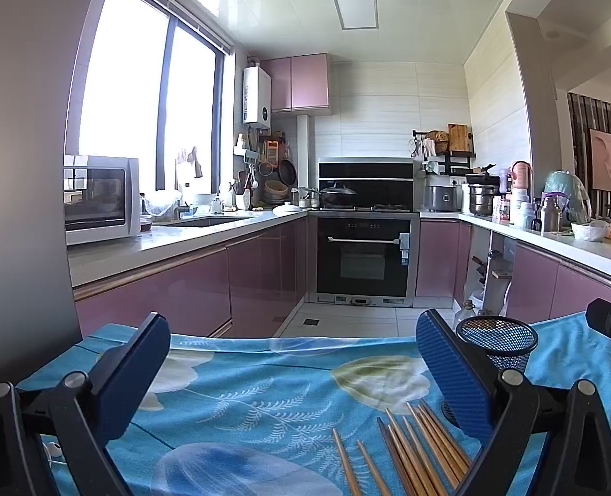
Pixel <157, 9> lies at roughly 132.6 cm from the camera.
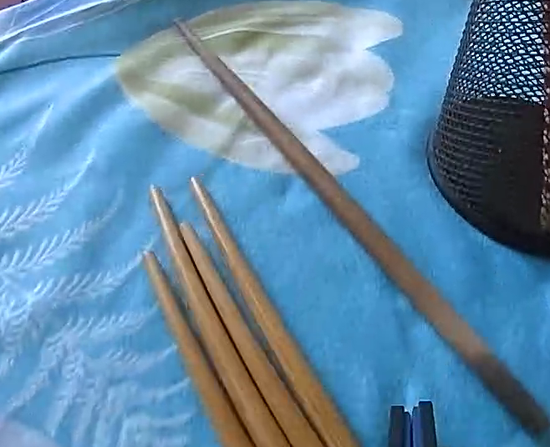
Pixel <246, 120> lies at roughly 19.7 cm from the camera.
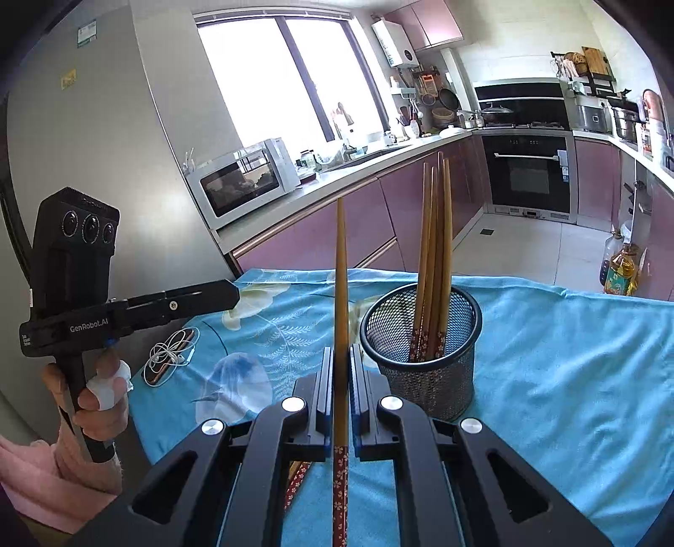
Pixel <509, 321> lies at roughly 24.9 cm from the camera.
